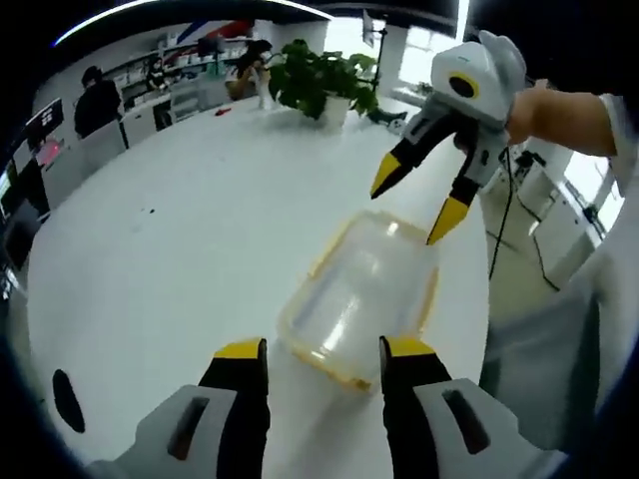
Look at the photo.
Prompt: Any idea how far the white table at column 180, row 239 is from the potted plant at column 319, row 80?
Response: ~531 millimeters

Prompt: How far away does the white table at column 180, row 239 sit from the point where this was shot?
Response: Roughly 270 millimeters.

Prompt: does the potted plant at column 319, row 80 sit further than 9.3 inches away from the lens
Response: Yes.

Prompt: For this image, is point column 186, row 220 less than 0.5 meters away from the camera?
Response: Yes.

